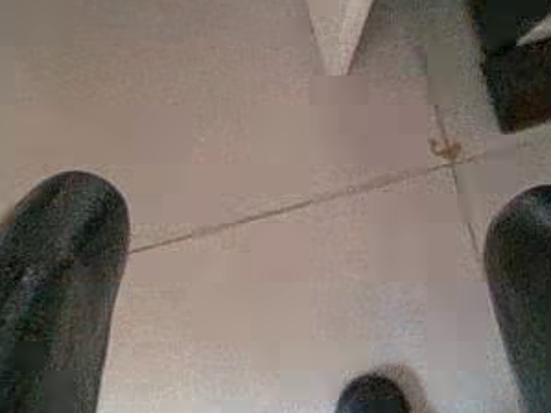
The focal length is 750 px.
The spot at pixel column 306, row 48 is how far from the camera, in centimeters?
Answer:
roughly 68.3 centimeters
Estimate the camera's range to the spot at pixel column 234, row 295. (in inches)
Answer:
roughly 26.6 inches
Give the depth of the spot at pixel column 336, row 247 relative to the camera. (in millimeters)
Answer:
roughly 680 millimeters
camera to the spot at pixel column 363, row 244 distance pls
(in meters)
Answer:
roughly 0.680 meters
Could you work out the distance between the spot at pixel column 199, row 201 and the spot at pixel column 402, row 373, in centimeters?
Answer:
roughly 23.7 centimeters
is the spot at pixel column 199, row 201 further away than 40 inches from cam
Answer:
no
